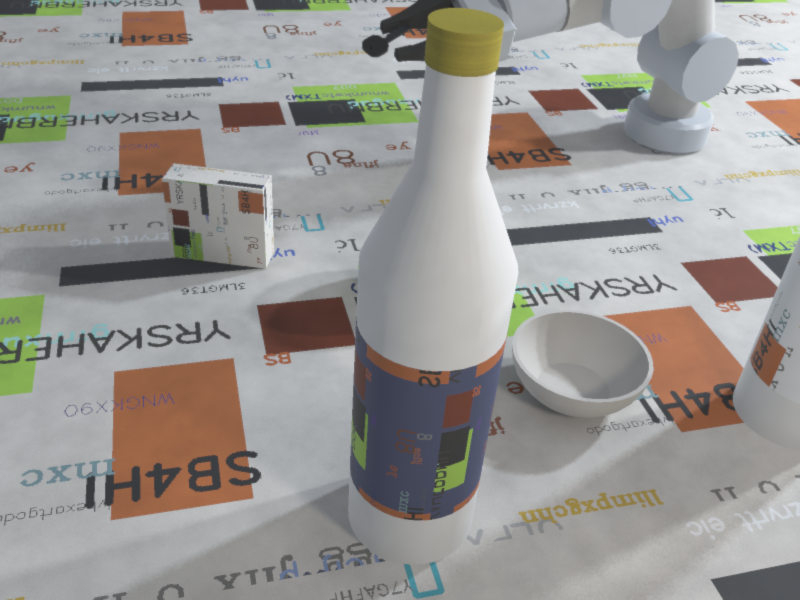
Tell me the distance from the camera to the box at [219, 215]. Measure in cm.

67.2

What depth does the camera see the bottle at [433, 312] at (cm)?

36.7

Q: distance between the surface at [9, 399] and the box at [219, 215] (cm)?

21.1

Between the bottle at [433, 312] and the key at [380, 44], what's the distance (cm)?

43.9

What distance is the bowl at [581, 362] from the camera at (cm)?

62.2

